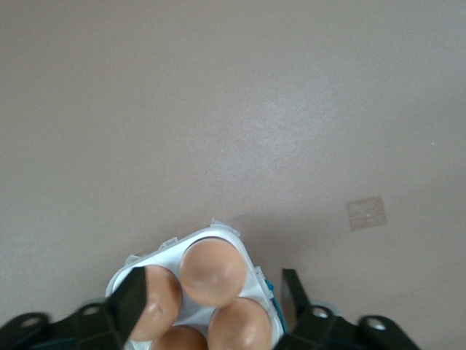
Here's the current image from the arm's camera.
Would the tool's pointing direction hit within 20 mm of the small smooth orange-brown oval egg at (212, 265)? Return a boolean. True
